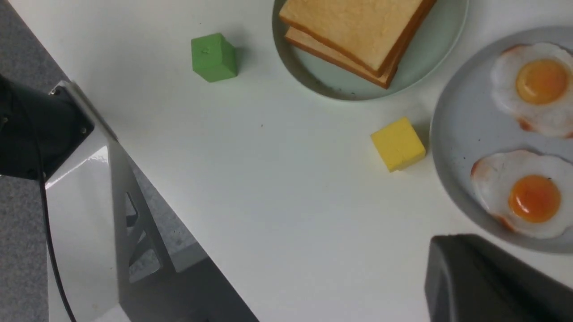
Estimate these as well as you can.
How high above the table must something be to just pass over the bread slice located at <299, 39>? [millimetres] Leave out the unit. 21
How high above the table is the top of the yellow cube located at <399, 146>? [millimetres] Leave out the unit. 36
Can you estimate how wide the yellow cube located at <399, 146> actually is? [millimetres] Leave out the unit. 35
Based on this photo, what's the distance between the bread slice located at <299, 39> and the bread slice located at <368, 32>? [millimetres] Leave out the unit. 75
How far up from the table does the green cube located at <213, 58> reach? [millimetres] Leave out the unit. 37
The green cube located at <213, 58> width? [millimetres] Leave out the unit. 46
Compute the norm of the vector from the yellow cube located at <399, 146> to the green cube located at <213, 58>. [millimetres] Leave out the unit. 210
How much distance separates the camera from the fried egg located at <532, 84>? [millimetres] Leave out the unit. 347
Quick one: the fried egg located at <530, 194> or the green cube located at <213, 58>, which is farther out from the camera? green cube
